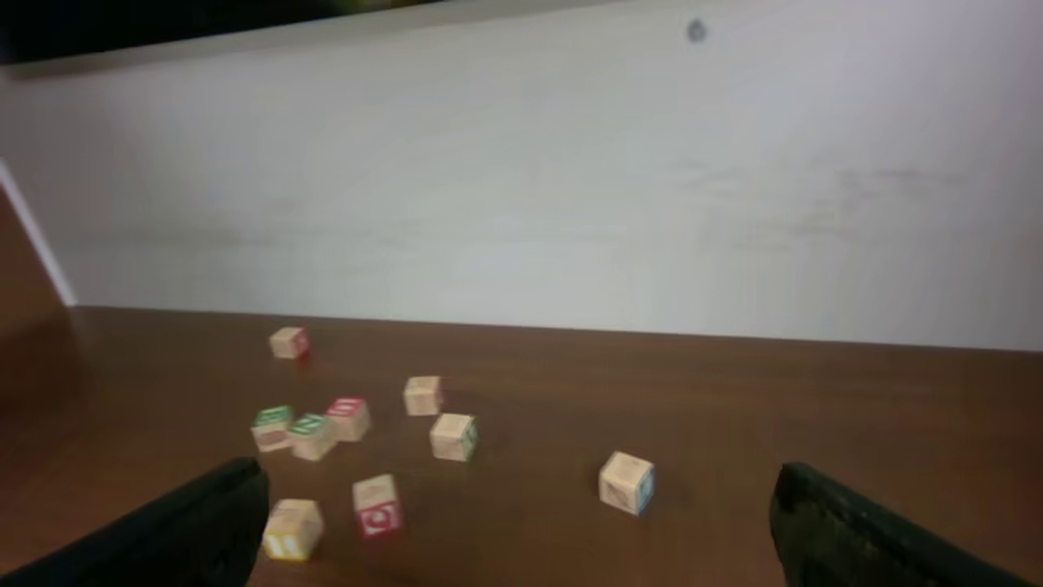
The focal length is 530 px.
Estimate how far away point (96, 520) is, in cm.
45.1
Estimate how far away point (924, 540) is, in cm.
6.5
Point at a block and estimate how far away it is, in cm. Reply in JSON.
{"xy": [628, 472], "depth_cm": 40.3}
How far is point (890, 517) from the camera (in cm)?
7.1
